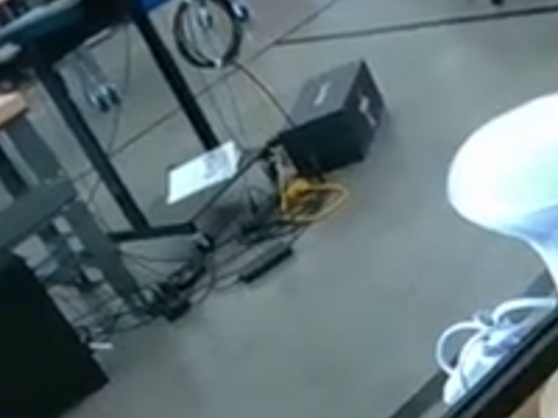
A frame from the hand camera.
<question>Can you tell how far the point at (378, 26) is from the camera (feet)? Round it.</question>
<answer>About 15 ft.</answer>
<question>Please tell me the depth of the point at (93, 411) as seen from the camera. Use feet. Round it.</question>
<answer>About 9 ft.</answer>
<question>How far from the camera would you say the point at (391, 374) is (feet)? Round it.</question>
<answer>About 7 ft.</answer>
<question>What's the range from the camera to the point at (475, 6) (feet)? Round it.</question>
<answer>About 14 ft.</answer>
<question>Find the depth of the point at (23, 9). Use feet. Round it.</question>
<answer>About 11 ft.</answer>
